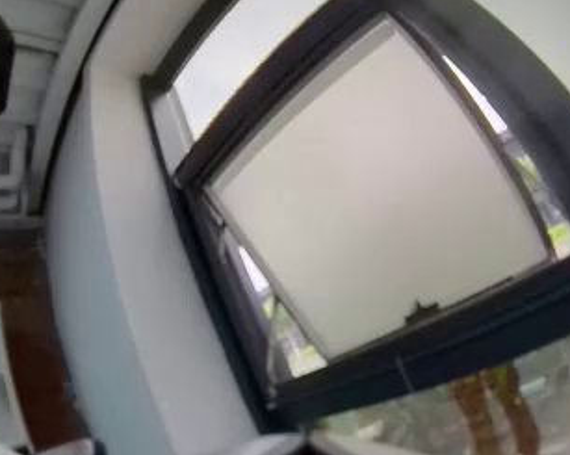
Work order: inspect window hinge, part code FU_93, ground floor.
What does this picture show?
It shows a tilted, slightly blurry close view of a dark-framed window with a pale, partly open panel, next to a light-coloured wall.
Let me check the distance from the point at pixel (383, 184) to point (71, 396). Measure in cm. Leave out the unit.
187.3
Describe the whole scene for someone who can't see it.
A dark-framed window is seen at a steep tilt, with a pale pane or panel standing partly open inside the frame. Greenery shows through the gaps around it, and pale walls run down the left side. Some reddish-brown shapes can be seen behind the glass at the lower right.
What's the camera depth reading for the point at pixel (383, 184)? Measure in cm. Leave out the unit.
78.3
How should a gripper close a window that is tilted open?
Slowly, gripping the frame or handle.
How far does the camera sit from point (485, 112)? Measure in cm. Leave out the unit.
59.5
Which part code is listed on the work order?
The part code listed is FU_93.
